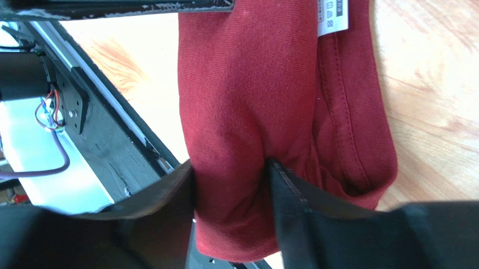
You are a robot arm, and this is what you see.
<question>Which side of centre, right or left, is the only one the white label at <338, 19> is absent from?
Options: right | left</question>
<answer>left</answer>
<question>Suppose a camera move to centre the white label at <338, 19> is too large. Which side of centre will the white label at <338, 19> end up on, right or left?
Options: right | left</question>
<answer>left</answer>
